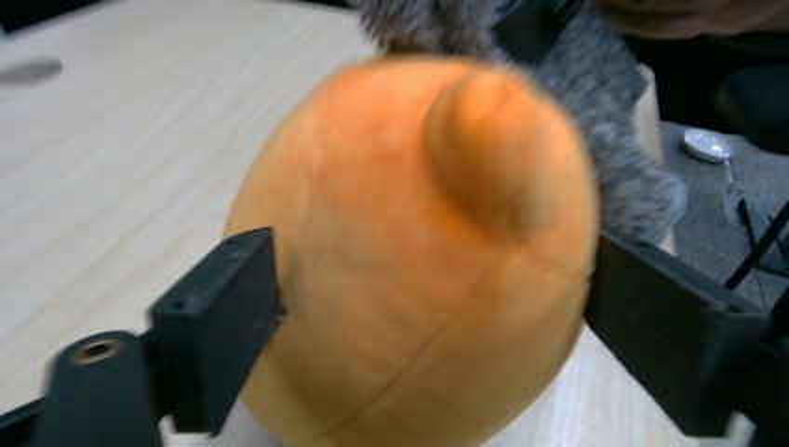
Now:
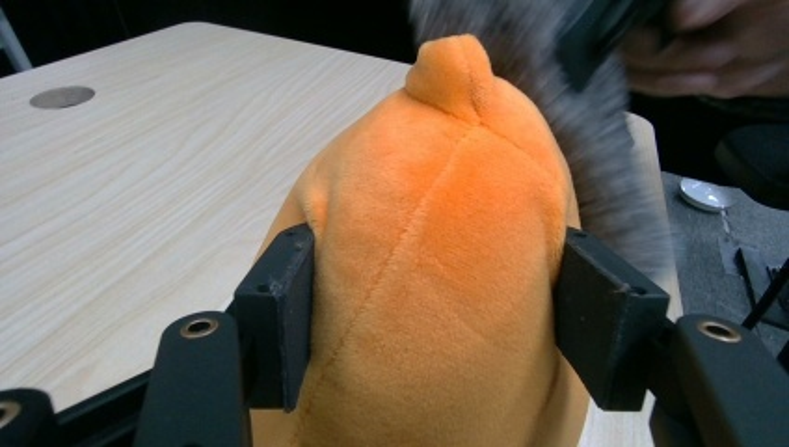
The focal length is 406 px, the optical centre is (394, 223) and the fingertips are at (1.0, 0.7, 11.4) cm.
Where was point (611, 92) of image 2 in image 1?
[592, 44]
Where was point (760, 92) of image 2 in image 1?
[765, 27]
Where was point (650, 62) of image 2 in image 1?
[636, 4]
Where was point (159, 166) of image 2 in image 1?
[134, 140]
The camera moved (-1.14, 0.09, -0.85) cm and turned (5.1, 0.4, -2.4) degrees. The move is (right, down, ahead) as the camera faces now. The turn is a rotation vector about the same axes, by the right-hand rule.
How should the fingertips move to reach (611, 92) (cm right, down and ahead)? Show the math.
Match in image 1: (592, 44)
Lens distortion: small
With the camera's turn undone = (592, 44) rotated by (-5.1, -0.4, 2.4) degrees = (588, 94)
Disparity in x = 588 - 611 = -23 px
Pixels from centre = 588 - 394 = 194 px
Depth = (focal length * move right - pixels from centre * move ahead) / disparity = (406 * (-1.14) - 194 * (-0.85)) / (-23) = (-462.84 - (-164.9)) / (-23) = -297.94 / (-23) = 13.0 cm
Right of the camera = (x - centre x) * depth / focal length = (611 - 394) * 13.0 / 406 = 6.9 cm
Down from the camera = (y - centre y) * depth / focal length = (92 - 223) * 13.0 / 406 = -4.2 cm
From the fingertips = (right, down, depth) - fingertips = (6.9, -4.2, 13.0) - (1.0, 0.7, 11.4) = (5.9, -4.9, 1.6) cm
If I closed now, would that point be between the fingertips? no
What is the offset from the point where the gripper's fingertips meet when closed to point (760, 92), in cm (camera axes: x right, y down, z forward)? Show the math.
Match in image 1: (765, 27)
Lens distortion: small
With the camera's turn undone = (765, 27) rotated by (-5.1, -0.4, 2.4) degrees = (754, 86)
Disparity in x = 754 - 760 = -6 px, too small to triangulate
Depth by eye ≈ 21.2 cm
Right of the camera ≈ 19.3 cm
Down from the camera ≈ -7.0 cm
From the fingertips = (right, down, depth) - fingertips = (19.3, -7.0, 21.2) - (1.0, 0.7, 11.4) = (18.3, -7.7, 9.8) cm
If I closed now, would that point be between the fingertips? no
